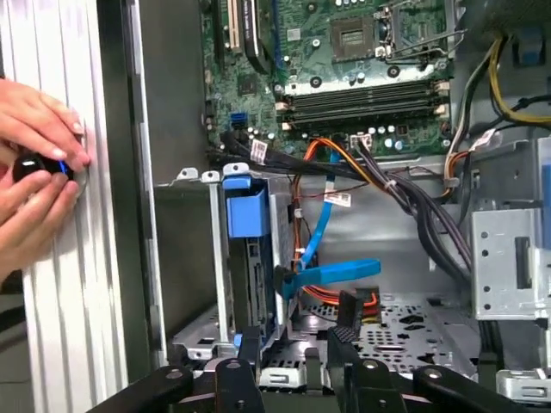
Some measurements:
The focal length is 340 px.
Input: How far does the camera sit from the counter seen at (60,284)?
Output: 45.1 centimetres.
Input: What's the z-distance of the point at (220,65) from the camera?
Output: Around 36.1 centimetres.
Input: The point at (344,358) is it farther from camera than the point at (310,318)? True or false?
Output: False
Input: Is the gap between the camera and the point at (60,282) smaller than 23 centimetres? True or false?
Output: False
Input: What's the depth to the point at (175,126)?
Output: The depth is 28.9 centimetres.
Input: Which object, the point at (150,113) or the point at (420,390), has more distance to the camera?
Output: The point at (150,113), it's more distant.
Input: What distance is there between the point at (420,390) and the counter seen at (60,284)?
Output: Close to 47.9 centimetres.
